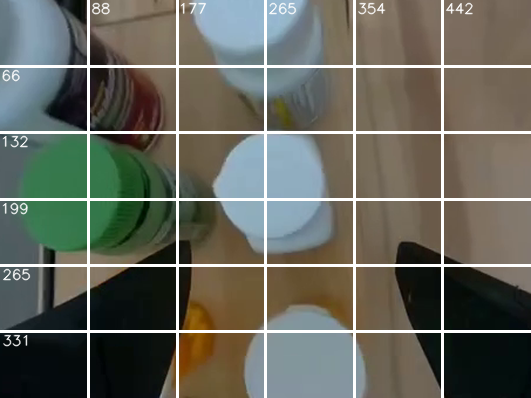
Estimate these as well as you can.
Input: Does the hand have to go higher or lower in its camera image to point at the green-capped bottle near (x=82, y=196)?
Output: up
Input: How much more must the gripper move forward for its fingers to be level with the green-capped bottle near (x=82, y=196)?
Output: around 2.4 centimeters
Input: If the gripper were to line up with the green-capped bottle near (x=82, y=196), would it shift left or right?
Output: left
